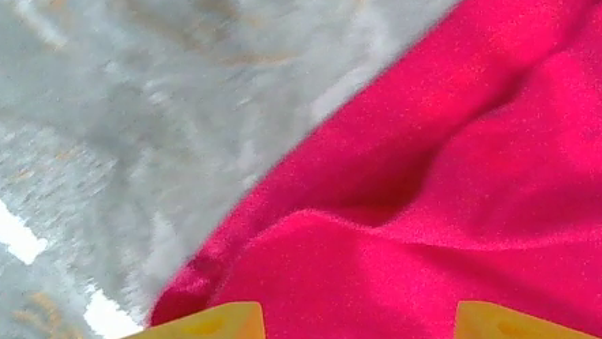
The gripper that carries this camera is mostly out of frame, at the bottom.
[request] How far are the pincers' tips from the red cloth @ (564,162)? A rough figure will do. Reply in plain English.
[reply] The red cloth is located 0.11m from the end effector's fingertips.
